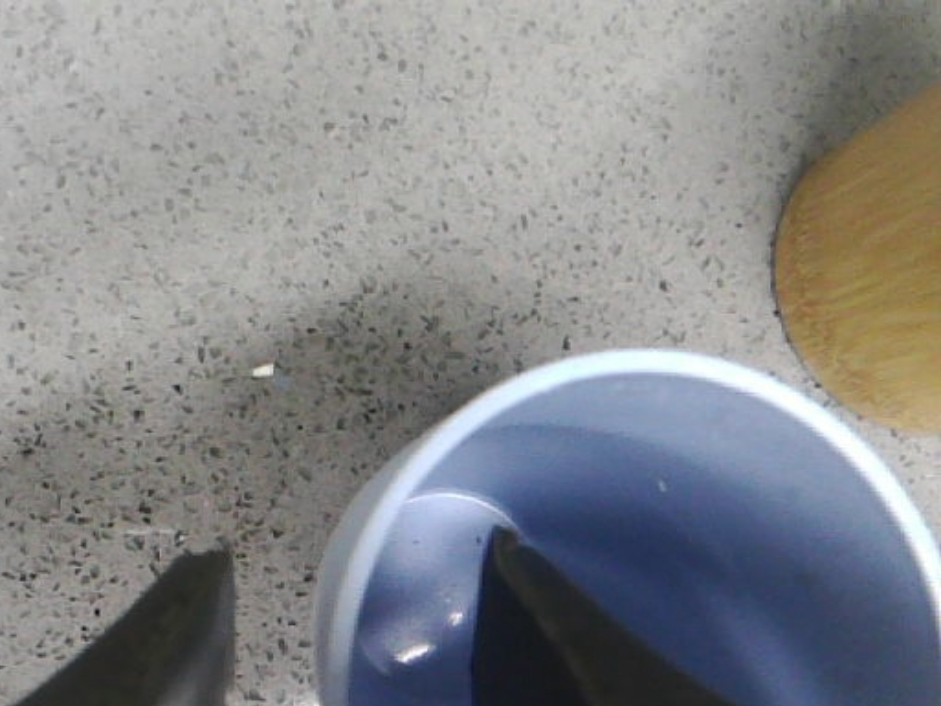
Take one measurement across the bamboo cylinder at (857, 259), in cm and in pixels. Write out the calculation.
Real size ≈ 6.4 cm
Edge pixels: (857, 136), (857, 409)
Apparent size = 409 − 136 = 273 px
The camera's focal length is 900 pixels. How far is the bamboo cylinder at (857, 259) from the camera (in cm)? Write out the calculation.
Depth = focal length × real size / apparent size = 900 × 6.4 / 273 = 21.1 cm
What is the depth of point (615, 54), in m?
0.229
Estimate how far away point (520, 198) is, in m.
0.221
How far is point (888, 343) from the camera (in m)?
0.197
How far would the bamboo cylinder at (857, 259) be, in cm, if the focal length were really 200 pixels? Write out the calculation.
Depth = focal length × real size / apparent size = 200 × 6.4 / 273 = 4.7 cm
